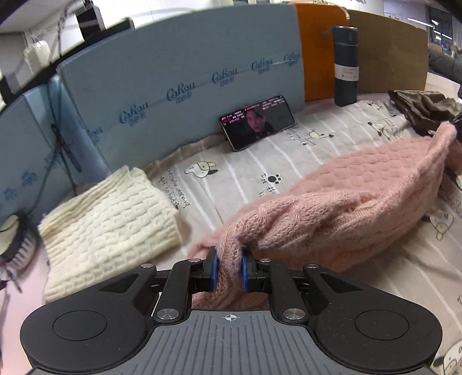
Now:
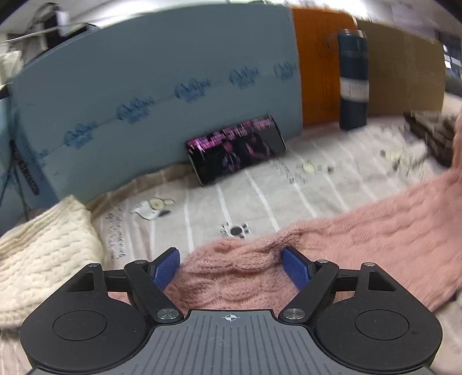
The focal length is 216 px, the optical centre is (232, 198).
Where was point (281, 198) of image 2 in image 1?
[299, 156]
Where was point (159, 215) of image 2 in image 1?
[208, 174]
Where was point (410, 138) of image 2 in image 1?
[393, 112]
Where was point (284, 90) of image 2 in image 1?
[291, 75]
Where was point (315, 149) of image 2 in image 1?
[317, 121]
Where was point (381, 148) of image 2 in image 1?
[368, 121]
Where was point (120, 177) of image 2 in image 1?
[167, 148]
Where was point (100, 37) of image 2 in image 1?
[149, 32]
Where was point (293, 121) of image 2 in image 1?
[298, 99]
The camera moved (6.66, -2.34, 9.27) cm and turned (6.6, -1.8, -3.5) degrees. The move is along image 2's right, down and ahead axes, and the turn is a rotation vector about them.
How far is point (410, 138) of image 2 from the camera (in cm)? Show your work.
In image 1: (393, 112)
Lens distortion: too large to triangulate
Depth by eye ≈ 34.0 cm
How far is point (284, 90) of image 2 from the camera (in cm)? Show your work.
In image 1: (291, 75)
Lens distortion: too large to triangulate
Depth by eye ≈ 34.8 cm
